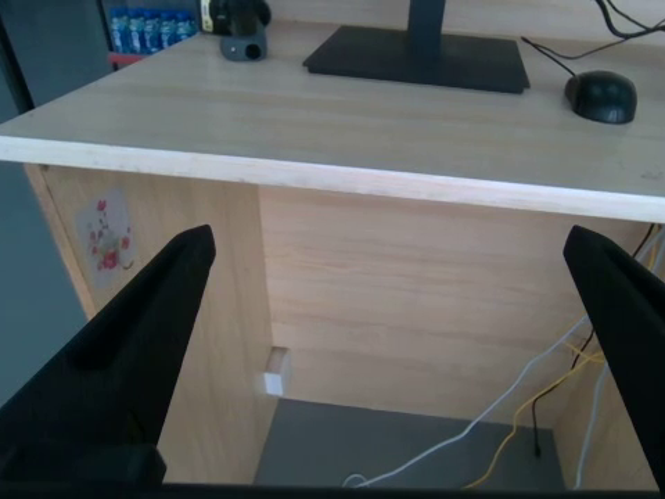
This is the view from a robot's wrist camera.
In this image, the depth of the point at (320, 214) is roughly 82.9 centimetres.
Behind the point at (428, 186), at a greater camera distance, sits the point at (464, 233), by 51.4 centimetres.
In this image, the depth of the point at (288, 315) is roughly 100.0 centimetres.
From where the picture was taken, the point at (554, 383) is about 98.0 centimetres away.
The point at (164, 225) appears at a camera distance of 51.8 centimetres.
